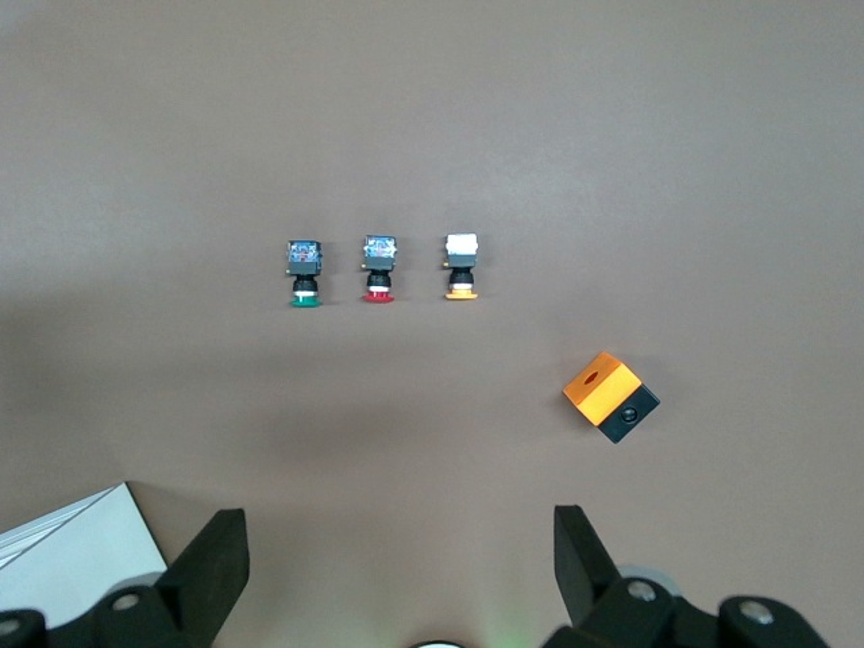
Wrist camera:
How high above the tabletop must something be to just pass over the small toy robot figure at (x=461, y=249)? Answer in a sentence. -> Its top is 3 centimetres up.
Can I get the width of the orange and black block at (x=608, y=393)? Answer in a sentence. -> It's about 9 centimetres across.
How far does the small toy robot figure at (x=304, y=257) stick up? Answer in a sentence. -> It's 3 centimetres tall.
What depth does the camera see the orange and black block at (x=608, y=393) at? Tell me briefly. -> Looks like 59 centimetres.
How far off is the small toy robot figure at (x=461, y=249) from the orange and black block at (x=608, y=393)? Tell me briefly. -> 24 centimetres or so.
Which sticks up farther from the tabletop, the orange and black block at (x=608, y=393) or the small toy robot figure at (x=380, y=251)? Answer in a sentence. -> It's the orange and black block.
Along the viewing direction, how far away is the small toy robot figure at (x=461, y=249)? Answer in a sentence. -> I'd estimate 62 centimetres.
